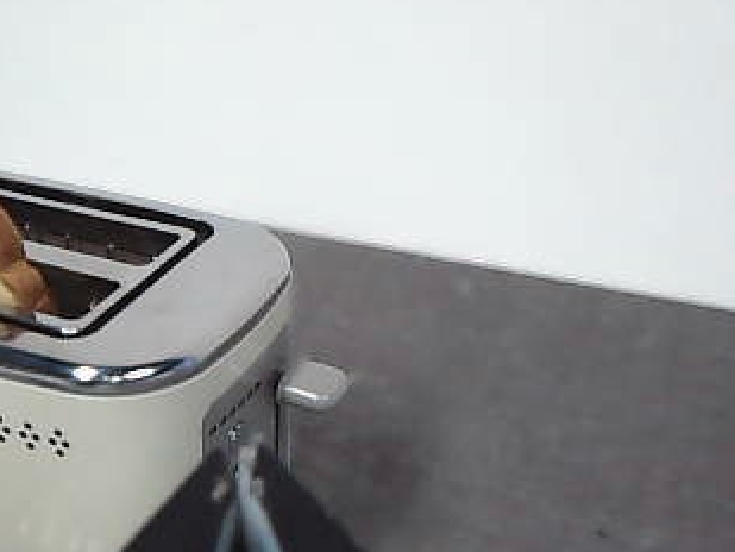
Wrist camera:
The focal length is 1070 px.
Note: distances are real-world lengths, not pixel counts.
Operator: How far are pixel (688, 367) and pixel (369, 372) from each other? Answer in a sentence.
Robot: In the real scene, pixel (688, 367) and pixel (369, 372) are separated by 21.2 centimeters, point to point.
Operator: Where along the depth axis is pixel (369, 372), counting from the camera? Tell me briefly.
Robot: The distance from the camera to pixel (369, 372) is 72.5 centimeters.
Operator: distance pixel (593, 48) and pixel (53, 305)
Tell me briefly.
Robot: Between pixel (593, 48) and pixel (53, 305), the distance is 47.8 centimeters.
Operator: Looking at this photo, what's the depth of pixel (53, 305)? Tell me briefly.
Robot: Measured from the camera, pixel (53, 305) is 42.6 centimeters away.
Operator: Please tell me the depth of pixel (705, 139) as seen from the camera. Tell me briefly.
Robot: The depth at pixel (705, 139) is 77.6 centimeters.
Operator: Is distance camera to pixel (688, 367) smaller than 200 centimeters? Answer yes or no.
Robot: Yes
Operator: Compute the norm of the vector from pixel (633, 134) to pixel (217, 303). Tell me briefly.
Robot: Going straight from pixel (633, 134) to pixel (217, 303) covers 44.7 centimeters.
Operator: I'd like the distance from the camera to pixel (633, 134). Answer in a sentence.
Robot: From where the picture was taken, pixel (633, 134) is about 79.0 centimeters away.
